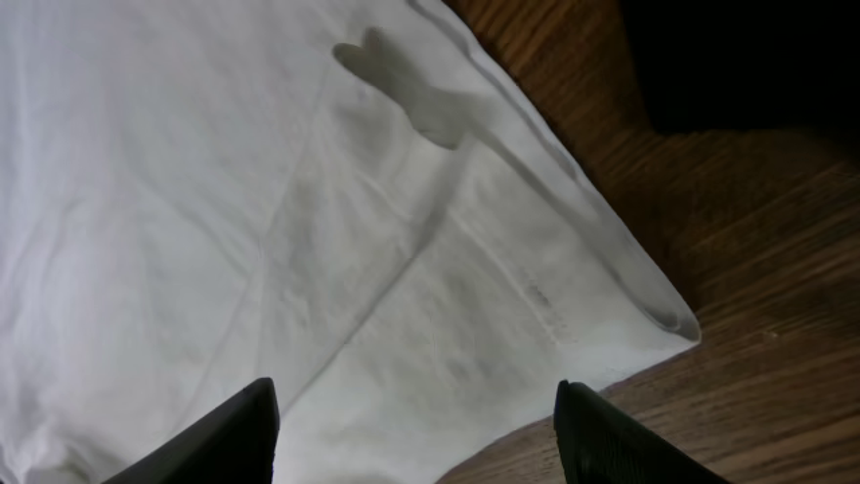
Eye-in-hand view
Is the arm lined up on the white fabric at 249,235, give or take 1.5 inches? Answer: no
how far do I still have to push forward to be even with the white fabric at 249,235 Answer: approximately 10.1 centimeters
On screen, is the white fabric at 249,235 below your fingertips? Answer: no
